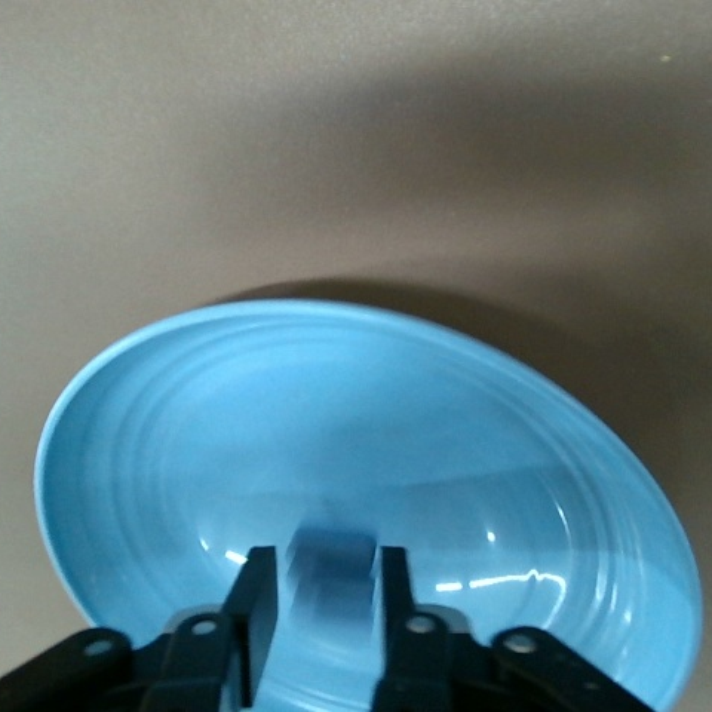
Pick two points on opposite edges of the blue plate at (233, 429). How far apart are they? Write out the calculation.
Real size ≈ 17.1 cm
Edges: (39, 449), (681, 529)
Apparent size = sqrt((681 - 39)^2 + (529 - 449)^2) = 647 px
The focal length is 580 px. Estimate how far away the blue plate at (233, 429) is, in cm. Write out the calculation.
Depth = focal length * real size / apparent size = 580 * 17.1 / 647 = 15.3 cm
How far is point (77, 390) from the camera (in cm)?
15.6
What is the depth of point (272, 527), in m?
0.18
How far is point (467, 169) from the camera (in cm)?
12.7
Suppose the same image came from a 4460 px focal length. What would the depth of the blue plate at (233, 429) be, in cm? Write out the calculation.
Depth = focal length * real size / apparent size = 4460 * 17.1 / 647 = 117.9 cm
